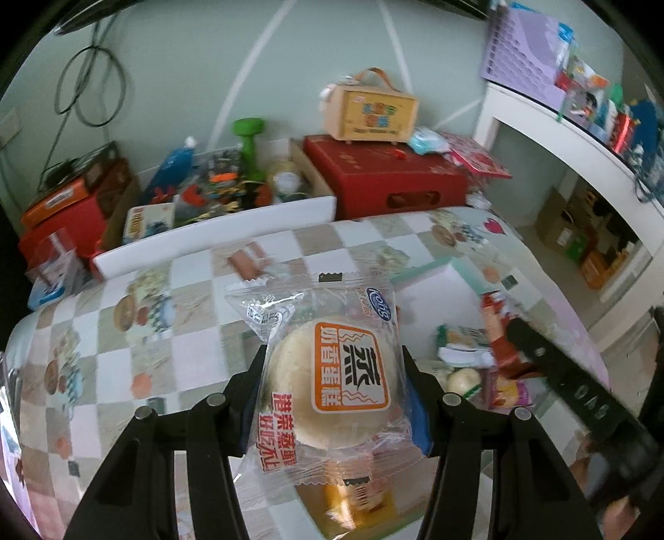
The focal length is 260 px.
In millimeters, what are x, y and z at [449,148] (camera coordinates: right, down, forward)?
(293, -342, 517)

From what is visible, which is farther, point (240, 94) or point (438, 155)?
point (438, 155)

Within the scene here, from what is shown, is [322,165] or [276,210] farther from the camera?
[322,165]

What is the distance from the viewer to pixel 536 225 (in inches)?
49.66

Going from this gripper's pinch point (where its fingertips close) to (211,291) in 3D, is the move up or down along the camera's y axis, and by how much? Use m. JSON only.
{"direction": "up", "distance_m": 0.028}

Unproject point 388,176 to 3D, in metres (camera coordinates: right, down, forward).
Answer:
(0.109, -0.206, 0.442)

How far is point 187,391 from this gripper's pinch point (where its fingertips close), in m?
0.183

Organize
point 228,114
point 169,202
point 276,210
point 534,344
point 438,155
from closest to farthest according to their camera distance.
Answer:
point 534,344, point 276,210, point 169,202, point 228,114, point 438,155

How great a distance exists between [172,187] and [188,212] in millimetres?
98

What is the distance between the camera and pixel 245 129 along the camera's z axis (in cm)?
44.4

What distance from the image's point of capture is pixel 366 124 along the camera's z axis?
1.603 feet

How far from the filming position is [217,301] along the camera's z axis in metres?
0.281

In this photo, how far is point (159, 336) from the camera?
9.61 inches

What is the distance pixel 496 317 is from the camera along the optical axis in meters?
0.156

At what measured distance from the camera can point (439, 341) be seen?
24.2 cm

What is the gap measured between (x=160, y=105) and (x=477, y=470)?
26.72 inches

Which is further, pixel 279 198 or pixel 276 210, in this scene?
pixel 279 198

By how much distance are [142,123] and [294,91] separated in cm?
36.0

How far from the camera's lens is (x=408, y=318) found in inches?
11.26

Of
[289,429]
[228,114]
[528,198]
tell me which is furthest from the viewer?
[528,198]

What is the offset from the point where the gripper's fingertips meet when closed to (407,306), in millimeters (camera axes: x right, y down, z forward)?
(92, -11, 166)

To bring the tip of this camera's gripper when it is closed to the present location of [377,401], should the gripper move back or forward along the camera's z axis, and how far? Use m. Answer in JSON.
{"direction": "back", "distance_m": 0.054}

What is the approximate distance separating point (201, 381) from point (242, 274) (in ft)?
0.458

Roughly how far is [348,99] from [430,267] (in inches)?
15.43

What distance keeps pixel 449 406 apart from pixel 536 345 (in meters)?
0.100

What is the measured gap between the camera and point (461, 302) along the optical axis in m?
0.305

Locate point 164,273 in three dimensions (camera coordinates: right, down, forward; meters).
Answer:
(-0.225, -0.017, 0.292)
